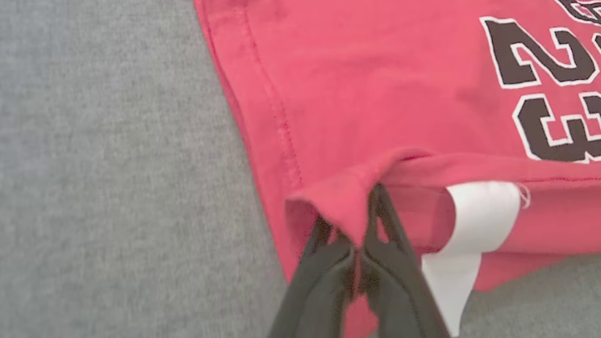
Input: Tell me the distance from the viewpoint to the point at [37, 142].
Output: 14.0 cm
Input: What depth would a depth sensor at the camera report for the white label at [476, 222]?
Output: 12.1 cm
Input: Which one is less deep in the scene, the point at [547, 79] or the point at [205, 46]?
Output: The point at [205, 46]
